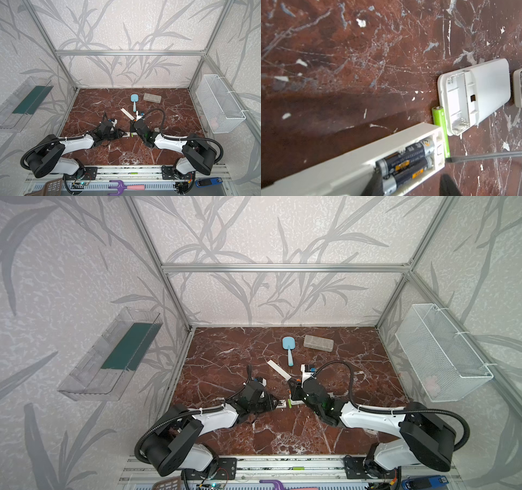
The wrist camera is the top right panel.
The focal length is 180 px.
1. what sideways move puts the gripper in line with the small white remote at (476, 94)? Answer in centimeters. No need to be exact.
7 right
2. Along the tool's pointing axis, how far past the tip is the small cover at (517, 89)? Answer in centimeters. No need to be exact. Number only.
18
3. gripper pushed 6 cm where it points... still short of the small white remote at (476, 94)?
Yep.
4. Measure the sideways offset of the small cover at (517, 89) from the jaws. Answer in centimeters. No need to be exact.
17 right
